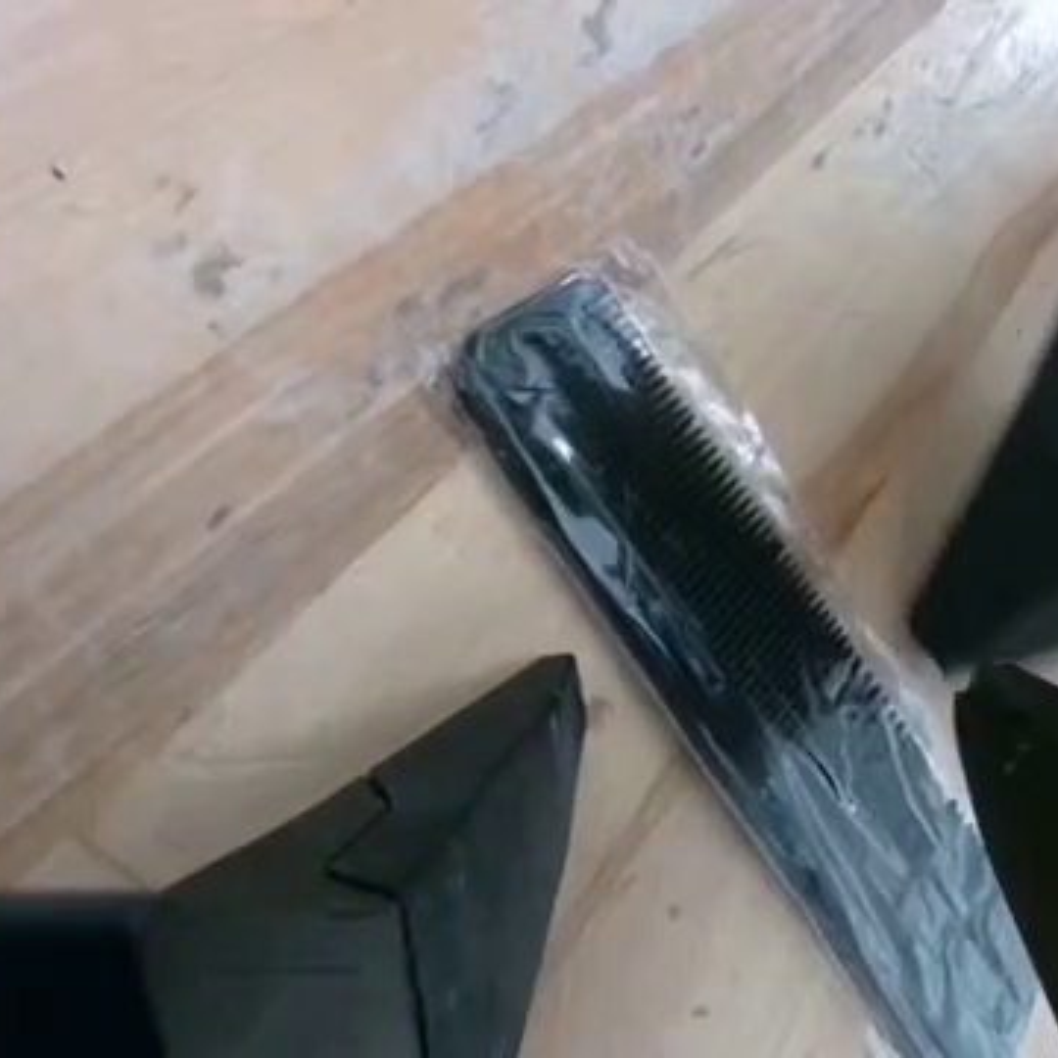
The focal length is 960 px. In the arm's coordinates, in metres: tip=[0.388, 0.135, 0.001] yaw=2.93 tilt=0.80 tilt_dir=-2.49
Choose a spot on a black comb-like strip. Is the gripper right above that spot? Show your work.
Black comb-like strip: at (627, 483)
Going straight down, the gripper lands at: (722, 703)
Offset right in the image ≈ -0.015 m
Offset up in the image ≈ 0.025 m
Image right, in the arm's axes = (cos(yaw), sin(yaw)) = (cos(2.93), sin(2.93)) = (-0.978, 0.210)
Image up, in the arm's axes = (-sin(yaw), cos(yaw)) = (-0.210, -0.978)
Move = offset right × image right + offset up × image up = -0.015 × (-0.978, 0.210) + 0.025 × (-0.210, -0.978) = (0.009, -0.028) m
New position = tip + move = (0.388, 0.135) + (0.009, -0.028) = (0.397, 0.107) m
Length of the move = √(0.009² + (-0.028)²) = 0.029 m
Lined up (within 0.02 m)? 0.029 ≥ 0.02, so no
